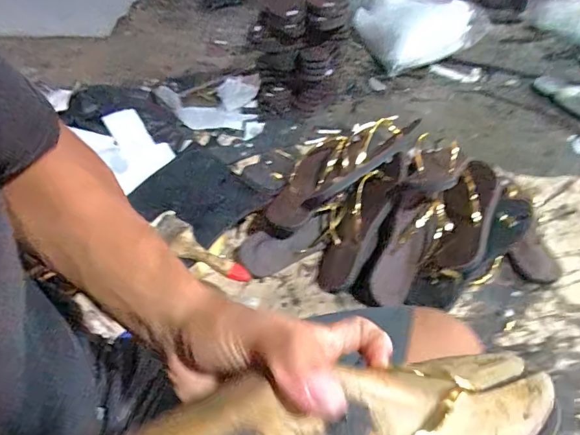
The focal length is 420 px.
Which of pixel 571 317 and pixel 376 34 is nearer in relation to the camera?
pixel 571 317

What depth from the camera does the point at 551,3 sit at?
1.27 meters

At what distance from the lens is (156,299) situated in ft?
0.86

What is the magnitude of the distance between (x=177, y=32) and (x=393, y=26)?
2.542 ft

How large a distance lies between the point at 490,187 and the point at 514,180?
183 millimetres

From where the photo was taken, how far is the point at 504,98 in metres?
1.06

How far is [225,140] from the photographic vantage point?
0.99 metres

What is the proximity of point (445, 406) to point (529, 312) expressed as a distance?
1.686 ft

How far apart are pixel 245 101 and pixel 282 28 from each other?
0.667 feet

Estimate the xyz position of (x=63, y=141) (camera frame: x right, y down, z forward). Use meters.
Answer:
(-0.170, -0.057, 0.327)

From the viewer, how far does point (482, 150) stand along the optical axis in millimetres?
984

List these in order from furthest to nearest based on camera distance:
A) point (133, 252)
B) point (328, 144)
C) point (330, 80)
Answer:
point (330, 80), point (328, 144), point (133, 252)

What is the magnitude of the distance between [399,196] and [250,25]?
1.10m

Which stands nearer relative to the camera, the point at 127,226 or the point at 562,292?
the point at 127,226

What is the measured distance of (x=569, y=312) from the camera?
0.64 m

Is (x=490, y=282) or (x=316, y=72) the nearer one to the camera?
(x=490, y=282)

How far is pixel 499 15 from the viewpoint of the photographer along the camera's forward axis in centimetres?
142.9

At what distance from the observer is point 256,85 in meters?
1.14

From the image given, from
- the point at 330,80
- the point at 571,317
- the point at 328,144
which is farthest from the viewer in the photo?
the point at 330,80

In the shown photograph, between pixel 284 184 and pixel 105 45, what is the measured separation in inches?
39.96

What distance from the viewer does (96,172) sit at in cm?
32.4

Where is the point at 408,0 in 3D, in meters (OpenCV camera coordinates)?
(0.351, -0.642, 1.253)

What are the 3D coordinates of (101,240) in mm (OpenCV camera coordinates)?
(-129, 16, 295)
